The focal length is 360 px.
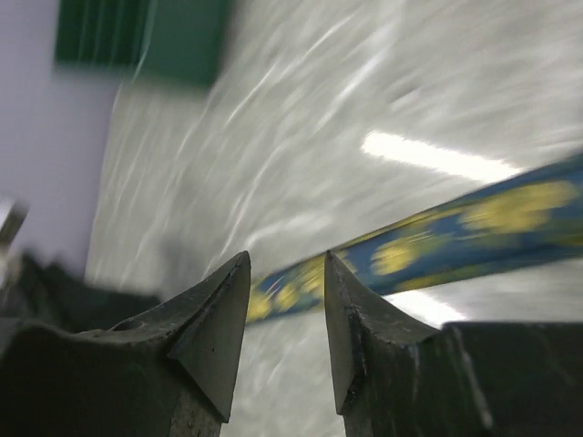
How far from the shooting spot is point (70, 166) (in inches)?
23.78

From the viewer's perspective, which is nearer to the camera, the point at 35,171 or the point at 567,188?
the point at 567,188

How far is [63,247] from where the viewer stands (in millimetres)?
638

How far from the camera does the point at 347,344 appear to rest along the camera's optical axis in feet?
0.238

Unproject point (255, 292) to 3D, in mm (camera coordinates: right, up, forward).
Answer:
(-41, -72, 341)

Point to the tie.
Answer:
(437, 237)

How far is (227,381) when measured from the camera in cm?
10.6

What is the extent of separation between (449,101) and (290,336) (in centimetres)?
22.4

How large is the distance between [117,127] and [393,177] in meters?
0.482

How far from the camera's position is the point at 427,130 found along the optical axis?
0.783ft

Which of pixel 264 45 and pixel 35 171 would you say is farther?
pixel 35 171

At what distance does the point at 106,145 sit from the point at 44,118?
9.4cm

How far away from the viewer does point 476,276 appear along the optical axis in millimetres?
216

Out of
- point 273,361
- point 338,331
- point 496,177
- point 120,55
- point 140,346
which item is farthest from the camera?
point 120,55

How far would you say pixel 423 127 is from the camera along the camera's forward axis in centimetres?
24.0

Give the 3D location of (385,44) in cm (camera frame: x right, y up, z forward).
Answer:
(6.4, 12.6, 26.0)

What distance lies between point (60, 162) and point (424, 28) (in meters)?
0.599

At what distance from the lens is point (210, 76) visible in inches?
15.68
